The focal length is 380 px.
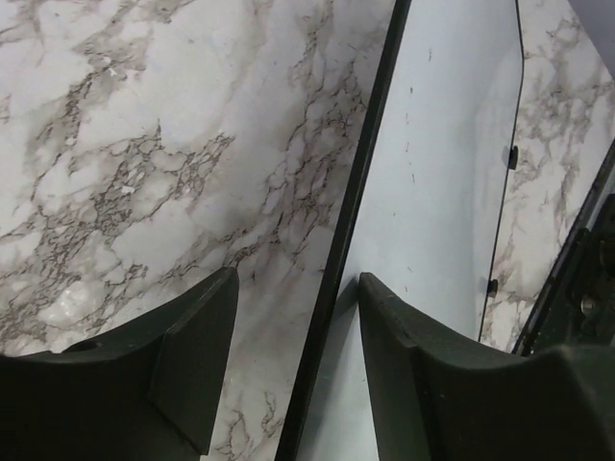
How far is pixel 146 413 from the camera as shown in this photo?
7.1 centimetres

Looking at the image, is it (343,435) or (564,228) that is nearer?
(343,435)

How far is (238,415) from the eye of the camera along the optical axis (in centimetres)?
28.6

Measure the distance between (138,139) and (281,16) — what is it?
0.173m

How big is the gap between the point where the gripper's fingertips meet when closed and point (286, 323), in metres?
0.171

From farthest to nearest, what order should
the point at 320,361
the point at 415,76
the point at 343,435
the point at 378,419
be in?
the point at 415,76, the point at 343,435, the point at 320,361, the point at 378,419

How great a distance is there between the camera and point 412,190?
19.1 cm

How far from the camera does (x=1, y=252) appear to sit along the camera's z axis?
0.761 ft

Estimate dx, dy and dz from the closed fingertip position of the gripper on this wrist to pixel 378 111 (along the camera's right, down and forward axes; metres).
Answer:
(0.035, -0.070, 0.007)

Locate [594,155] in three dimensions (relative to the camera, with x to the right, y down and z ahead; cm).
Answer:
(42.0, -11.8, 54.9)

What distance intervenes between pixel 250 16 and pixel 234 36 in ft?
0.083

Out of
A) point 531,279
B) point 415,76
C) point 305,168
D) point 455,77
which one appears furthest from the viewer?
point 531,279

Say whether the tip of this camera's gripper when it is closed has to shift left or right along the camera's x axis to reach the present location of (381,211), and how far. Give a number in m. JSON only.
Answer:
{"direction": "right", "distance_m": 0.038}

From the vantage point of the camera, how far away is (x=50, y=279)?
0.242m

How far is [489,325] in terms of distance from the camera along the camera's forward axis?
0.416m

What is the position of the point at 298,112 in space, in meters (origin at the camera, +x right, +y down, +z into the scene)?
(-0.010, -0.109, 0.335)

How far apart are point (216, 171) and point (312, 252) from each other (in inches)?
4.12

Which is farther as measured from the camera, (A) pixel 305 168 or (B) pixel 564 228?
(B) pixel 564 228

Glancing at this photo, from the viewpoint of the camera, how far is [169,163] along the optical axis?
28.2 centimetres

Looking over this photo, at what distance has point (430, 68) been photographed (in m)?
0.195

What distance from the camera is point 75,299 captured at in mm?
247

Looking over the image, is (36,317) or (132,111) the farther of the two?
(132,111)

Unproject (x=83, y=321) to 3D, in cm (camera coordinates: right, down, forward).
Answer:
(-15.1, 5.7, 24.8)

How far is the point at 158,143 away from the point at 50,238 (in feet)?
0.319

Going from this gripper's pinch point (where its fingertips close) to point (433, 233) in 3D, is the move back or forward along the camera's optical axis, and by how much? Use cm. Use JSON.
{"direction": "forward", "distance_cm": 7.5}

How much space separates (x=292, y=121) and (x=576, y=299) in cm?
43.4

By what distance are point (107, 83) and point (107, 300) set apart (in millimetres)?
155
